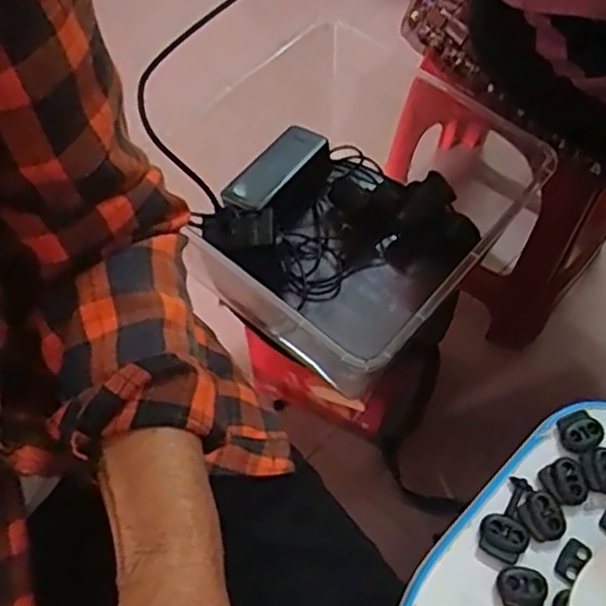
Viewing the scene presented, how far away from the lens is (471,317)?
1033 millimetres

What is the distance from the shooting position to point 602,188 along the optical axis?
0.948 m

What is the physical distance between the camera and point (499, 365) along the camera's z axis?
1.099 m

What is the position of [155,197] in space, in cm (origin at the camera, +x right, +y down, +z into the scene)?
(-7.9, -5.7, 37.1)

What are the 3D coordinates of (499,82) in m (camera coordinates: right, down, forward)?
(0.215, -0.241, 0.718)

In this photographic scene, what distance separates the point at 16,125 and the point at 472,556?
0.261 metres

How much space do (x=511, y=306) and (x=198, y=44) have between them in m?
1.076

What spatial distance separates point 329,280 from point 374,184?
0.131m

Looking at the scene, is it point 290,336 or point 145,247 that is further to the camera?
point 290,336

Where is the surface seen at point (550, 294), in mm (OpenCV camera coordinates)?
(413, -14, 1082)

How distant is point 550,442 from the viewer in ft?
1.009

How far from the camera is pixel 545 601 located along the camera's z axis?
0.273 m

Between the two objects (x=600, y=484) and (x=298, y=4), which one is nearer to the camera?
(x=600, y=484)

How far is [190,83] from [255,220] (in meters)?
1.207

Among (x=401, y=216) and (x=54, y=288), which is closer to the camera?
(x=54, y=288)

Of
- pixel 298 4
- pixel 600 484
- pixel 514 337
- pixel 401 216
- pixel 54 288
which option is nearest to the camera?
pixel 600 484

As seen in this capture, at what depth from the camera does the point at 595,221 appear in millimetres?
1028

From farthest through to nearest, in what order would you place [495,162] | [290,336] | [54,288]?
[495,162] > [290,336] > [54,288]

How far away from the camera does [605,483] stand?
0.297m

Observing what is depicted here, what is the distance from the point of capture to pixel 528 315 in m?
1.067

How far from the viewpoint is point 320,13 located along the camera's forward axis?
147.0cm

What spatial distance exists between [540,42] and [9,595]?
58.2 cm

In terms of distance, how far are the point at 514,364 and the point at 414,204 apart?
49.5cm
